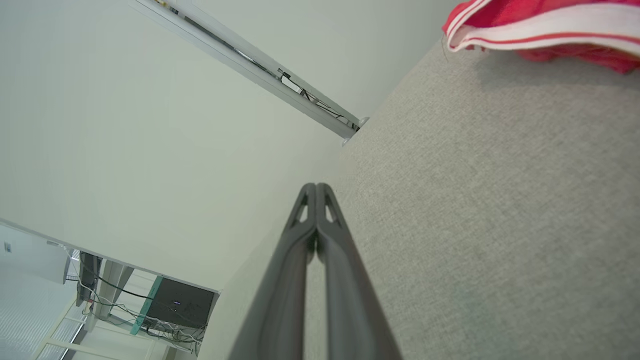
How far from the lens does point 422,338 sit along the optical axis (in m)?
0.152

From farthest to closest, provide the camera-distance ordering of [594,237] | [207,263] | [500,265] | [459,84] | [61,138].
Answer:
1. [207,263]
2. [61,138]
3. [459,84]
4. [500,265]
5. [594,237]

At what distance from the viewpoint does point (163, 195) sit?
0.835 meters

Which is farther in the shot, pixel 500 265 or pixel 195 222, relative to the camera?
pixel 195 222

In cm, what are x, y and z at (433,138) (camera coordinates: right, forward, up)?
(10.6, 22.6, 3.5)

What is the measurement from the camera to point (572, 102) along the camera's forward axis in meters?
0.141

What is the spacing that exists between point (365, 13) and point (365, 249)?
0.541 meters

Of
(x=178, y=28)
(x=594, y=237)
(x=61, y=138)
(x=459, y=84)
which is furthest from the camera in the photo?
(x=61, y=138)

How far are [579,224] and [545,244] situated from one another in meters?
0.017

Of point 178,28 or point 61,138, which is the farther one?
point 61,138

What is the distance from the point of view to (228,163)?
76.5 centimetres

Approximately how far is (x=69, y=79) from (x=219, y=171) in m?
0.450

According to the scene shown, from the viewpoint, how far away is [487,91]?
0.200 meters

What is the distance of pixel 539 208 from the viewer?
13.2cm

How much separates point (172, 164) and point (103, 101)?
0.785 feet

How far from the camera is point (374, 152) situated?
0.307m

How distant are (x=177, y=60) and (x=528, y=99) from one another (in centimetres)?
70.1

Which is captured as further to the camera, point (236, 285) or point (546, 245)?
point (236, 285)

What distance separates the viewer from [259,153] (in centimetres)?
74.8

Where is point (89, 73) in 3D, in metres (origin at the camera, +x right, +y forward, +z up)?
(-0.595, 0.616, 0.265)

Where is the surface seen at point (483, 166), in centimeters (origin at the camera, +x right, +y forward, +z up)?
(11.6, 17.1, 0.6)

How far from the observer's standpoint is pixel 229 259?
1.040 m

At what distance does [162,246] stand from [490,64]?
116.1 cm
